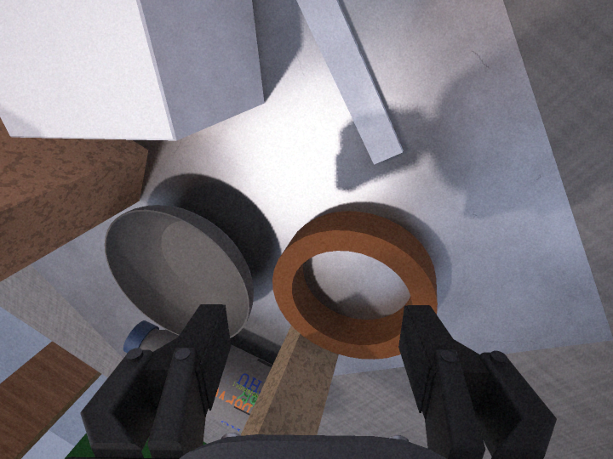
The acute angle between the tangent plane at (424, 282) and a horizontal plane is 1 degree.
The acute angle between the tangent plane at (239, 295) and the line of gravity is 54 degrees.
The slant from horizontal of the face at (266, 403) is 89 degrees.
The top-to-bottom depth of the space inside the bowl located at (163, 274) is 3.0 cm.
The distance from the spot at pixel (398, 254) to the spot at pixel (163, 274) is 19.3 cm.
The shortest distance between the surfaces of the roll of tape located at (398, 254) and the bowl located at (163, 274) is 1.4 cm.
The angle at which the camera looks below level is 55 degrees.
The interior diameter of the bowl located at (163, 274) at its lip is 11.2 cm.
